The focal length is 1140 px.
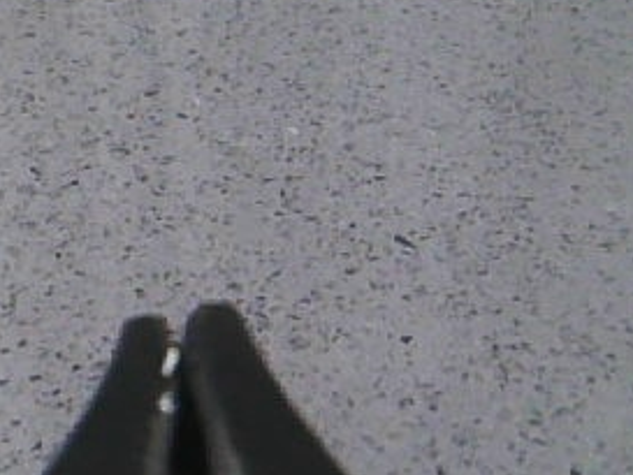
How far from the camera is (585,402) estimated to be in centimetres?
28.7

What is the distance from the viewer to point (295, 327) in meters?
0.291

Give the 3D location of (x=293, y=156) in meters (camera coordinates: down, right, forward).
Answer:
(-0.024, -0.007, 0.336)

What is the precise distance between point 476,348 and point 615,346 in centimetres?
3.5

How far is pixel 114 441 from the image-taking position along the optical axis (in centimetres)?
8.8

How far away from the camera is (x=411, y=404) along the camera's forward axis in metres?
0.280

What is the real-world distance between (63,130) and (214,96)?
0.161 feet

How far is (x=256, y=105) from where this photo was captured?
1.147 feet

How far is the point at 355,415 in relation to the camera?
0.906 feet

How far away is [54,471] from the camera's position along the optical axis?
0.084 m

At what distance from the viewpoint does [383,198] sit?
1.074ft

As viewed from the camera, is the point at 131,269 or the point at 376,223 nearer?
the point at 131,269

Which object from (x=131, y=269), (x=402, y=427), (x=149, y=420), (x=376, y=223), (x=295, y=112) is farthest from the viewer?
(x=295, y=112)

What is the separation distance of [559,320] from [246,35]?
0.457 feet

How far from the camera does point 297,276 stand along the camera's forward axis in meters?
0.304

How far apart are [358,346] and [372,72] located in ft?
0.365

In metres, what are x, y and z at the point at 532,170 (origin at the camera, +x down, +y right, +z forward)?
(-0.020, 0.062, 0.343)

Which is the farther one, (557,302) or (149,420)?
(557,302)

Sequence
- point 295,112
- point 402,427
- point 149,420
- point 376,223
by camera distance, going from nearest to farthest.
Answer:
point 149,420
point 402,427
point 376,223
point 295,112

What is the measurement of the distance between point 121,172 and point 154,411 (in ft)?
0.774

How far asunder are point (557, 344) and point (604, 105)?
0.102 meters

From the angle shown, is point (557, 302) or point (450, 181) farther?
point (450, 181)

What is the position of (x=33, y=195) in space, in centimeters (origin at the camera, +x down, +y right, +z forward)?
(-1.1, -7.8, 31.2)
